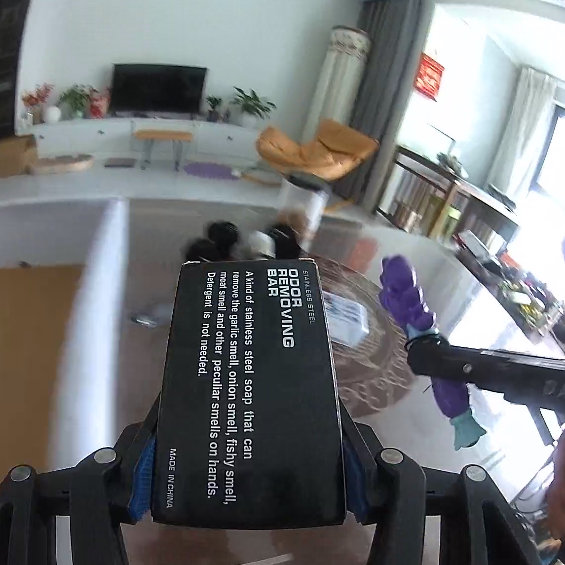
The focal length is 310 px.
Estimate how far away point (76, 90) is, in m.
1.855
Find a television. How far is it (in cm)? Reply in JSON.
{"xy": [142, 87], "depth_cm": 203.3}
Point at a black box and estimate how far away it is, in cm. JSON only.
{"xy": [248, 424], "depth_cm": 9.2}
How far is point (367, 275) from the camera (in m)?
0.535
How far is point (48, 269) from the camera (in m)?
0.374
